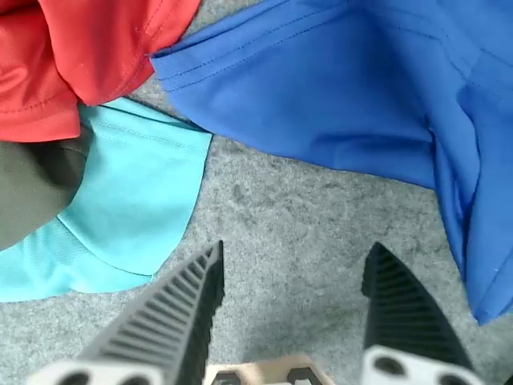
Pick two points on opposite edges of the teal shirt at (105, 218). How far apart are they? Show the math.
True size ~ 12.7 cm
Endpoints: (63, 292), (165, 114)
Size in pixels = sqrt((165 - 63)**2 + (292 - 114)**2) = 205 px
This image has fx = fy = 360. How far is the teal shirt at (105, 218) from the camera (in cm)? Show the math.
Distance from the camera = focal length * true size / size in pixels = 360 * 12.7 / 205 = 22.3 cm
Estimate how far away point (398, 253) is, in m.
0.243
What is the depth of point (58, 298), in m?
0.243
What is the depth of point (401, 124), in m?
0.218
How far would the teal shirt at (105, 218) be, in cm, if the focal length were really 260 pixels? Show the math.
Distance from the camera = focal length * true size / size in pixels = 260 * 12.7 / 205 = 16.1 cm
